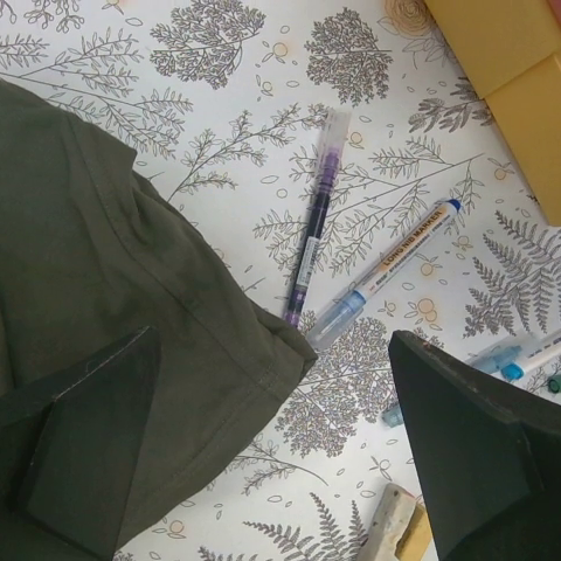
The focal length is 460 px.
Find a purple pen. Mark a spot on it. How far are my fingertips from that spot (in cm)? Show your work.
Where the fingertips would meet: at (274, 340), depth: about 14.9 cm
Purple pen: at (316, 216), depth: about 27.7 cm
Forward = object depth - fingertip depth = 27.7 - 14.9 = 12.8 cm
Right of the fingertips: about 2.4 cm
Down from the fingertips: about -5.9 cm
Distance = sqrt(forward^2 + right^2 + down^2) = sqrt(12.8^2 + 2.4^2 + (-5.9)^2) = 14.3 cm
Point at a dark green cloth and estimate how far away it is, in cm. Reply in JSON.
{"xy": [54, 256], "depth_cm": 22.7}
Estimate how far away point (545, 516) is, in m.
0.07
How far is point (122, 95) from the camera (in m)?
0.26
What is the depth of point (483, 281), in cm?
31.0
